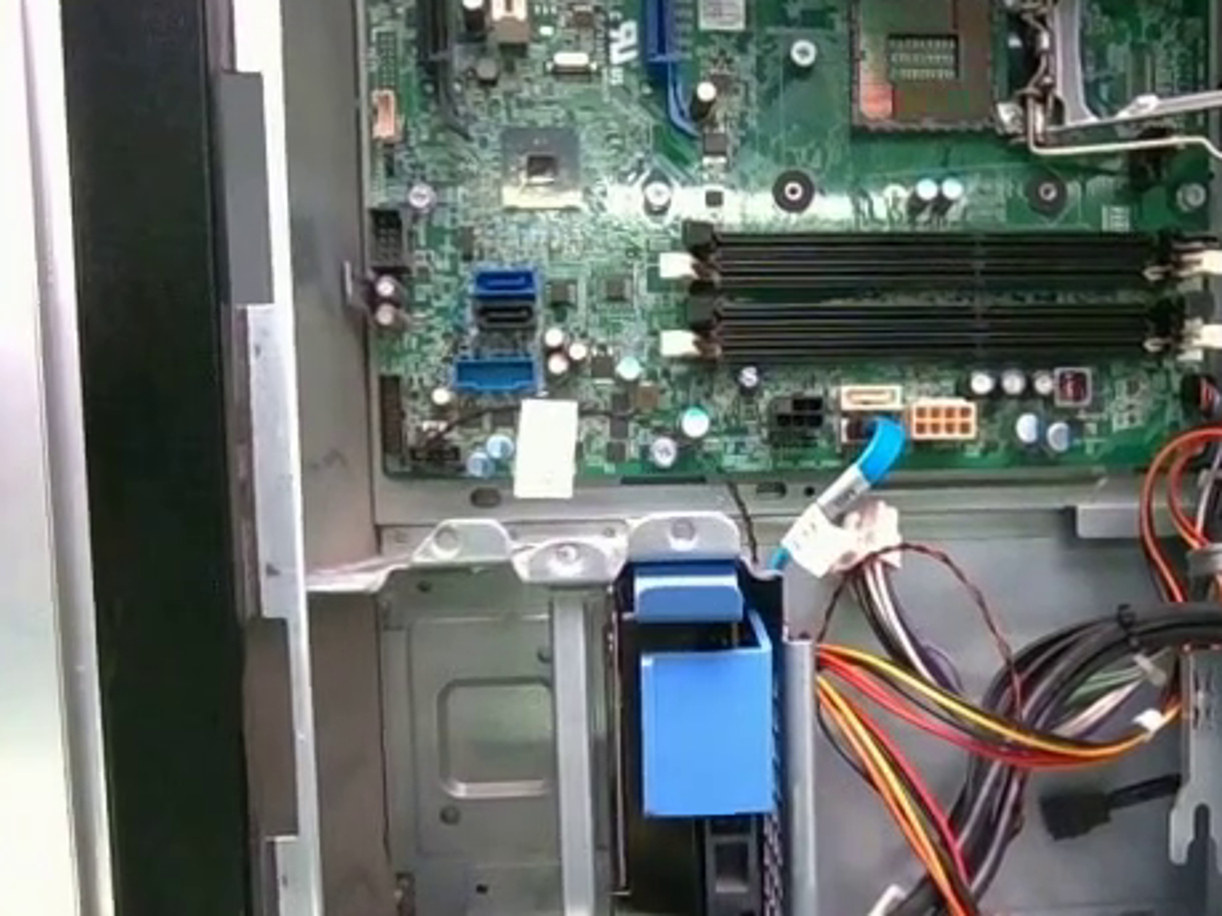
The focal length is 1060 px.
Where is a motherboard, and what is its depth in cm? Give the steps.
Position in the image: (712, 187)
Endpoints: (368, 201), (1207, 201)
Apparent size = 1207 - 368 = 839 px
Real size ≈ 24.2 cm
Distance = focal length × real size / apparent size = 1060 × 24.2 / 839 = 30.6 cm
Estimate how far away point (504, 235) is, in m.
0.295
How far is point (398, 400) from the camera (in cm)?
29.0
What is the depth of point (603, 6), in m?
0.294
